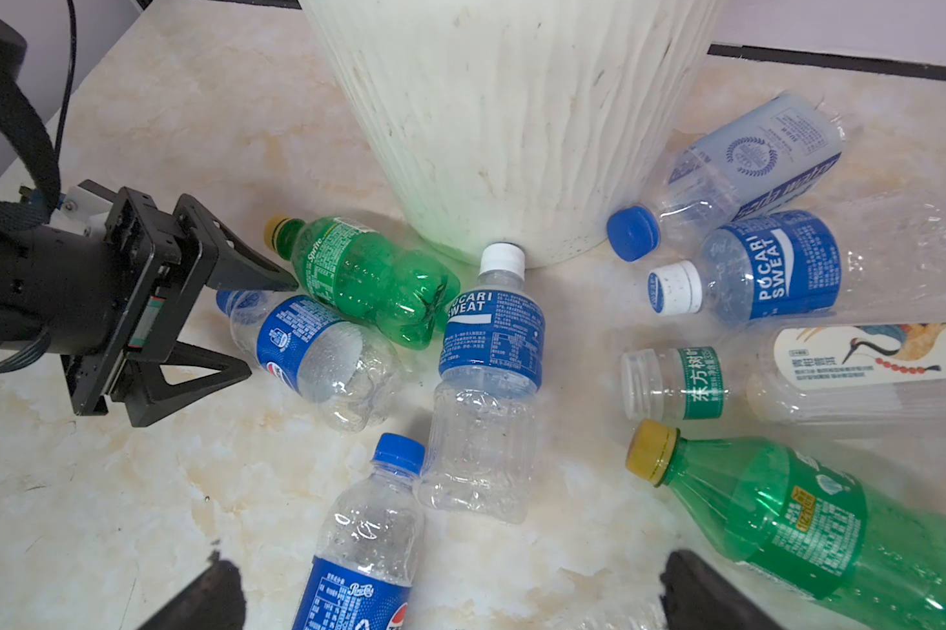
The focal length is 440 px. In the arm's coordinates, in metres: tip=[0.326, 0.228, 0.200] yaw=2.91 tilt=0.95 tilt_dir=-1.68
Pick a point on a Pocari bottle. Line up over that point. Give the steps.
Pocari bottle: at (491, 364)
Where the gripper would land: (501, 571)
Offset right in the image ≈ 0.005 m (as if seen from straight overhead; perspective puts the point's pixel left of the landing spot)
Offset up in the image ≈ 0.097 m
Image right, in the arm's axes = (cos(yaw), sin(yaw)) = (cos(2.91), sin(2.91)) = (-0.973, 0.230)
Image up, in the arm's axes = (-sin(yaw), cos(yaw)) = (-0.230, -0.973)
Move = offset right · image right + offset up · image up = 0.005 · (-0.973, 0.230) + 0.097 · (-0.230, -0.973) = (-0.027, -0.093) m
Goal = tip + move = (0.326, 0.228) + (-0.027, -0.093) = (0.299, 0.135) m
Length of the move = √((-0.027)² + (-0.093)²) = 0.097 m
Lined up to begin with (within 0.02 m)? 0.097 ≥ 0.02, so no
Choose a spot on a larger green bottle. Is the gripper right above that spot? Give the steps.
Larger green bottle: at (843, 538)
Where the gripper would land: (501, 571)
Offset right in the image ≈ 0.153 m
Offset up in the image ≈ 0.010 m
Image right, in the arm's axes = (cos(yaw), sin(yaw)) = (cos(2.91), sin(2.91)) = (-0.973, 0.230)
Image up, in the arm's axes = (-sin(yaw), cos(yaw)) = (-0.230, -0.973)
Move = offset right · image right + offset up · image up = 0.153 · (-0.973, 0.230) + 0.010 · (-0.230, -0.973) = (-0.151, 0.025) m
Goal = tip + move = (0.326, 0.228) + (-0.151, 0.025) = (0.175, 0.253) m
Length of the move = √((-0.151)² + 0.025²) = 0.153 m
Lined up (within 0.02 m)? 0.153 ≥ 0.02, so no
